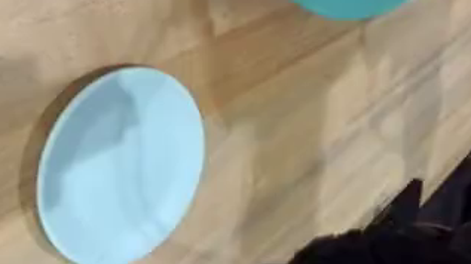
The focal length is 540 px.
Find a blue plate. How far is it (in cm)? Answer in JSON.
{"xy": [122, 154], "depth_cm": 29.6}
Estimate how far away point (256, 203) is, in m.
0.427
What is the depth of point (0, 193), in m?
0.252
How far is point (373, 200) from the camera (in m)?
0.614
